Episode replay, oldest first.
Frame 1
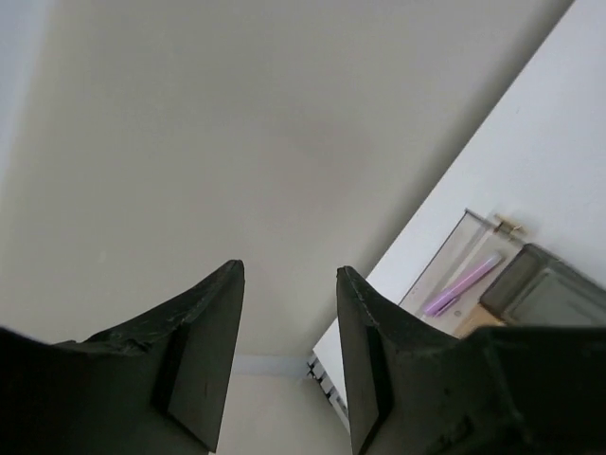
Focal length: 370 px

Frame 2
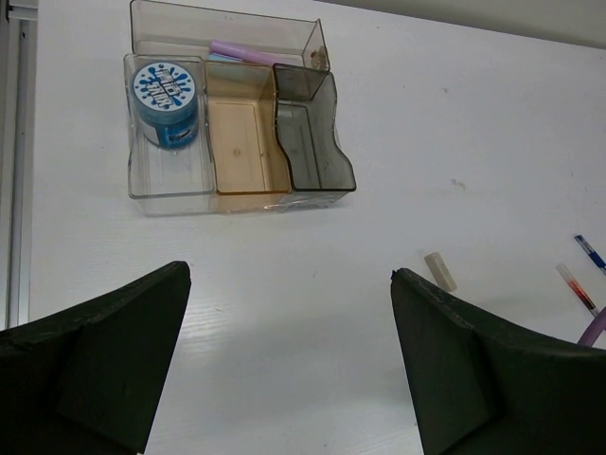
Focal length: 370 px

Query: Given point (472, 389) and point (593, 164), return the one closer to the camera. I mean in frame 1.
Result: point (472, 389)
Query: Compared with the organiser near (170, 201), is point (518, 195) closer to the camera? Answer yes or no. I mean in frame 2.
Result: no
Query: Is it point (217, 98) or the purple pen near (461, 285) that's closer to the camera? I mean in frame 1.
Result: point (217, 98)
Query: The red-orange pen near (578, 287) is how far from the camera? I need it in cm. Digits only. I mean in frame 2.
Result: 57.6
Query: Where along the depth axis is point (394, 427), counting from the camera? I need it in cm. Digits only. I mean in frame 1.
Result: 6.4
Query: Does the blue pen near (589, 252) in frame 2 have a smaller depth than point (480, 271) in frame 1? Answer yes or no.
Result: no
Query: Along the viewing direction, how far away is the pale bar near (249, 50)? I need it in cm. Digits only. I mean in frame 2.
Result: 48.2
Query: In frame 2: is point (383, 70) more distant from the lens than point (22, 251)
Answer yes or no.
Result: yes
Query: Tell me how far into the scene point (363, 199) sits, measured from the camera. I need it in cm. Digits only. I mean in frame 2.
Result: 49.7
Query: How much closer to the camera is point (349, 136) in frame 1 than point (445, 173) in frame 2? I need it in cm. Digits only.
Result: 10.5
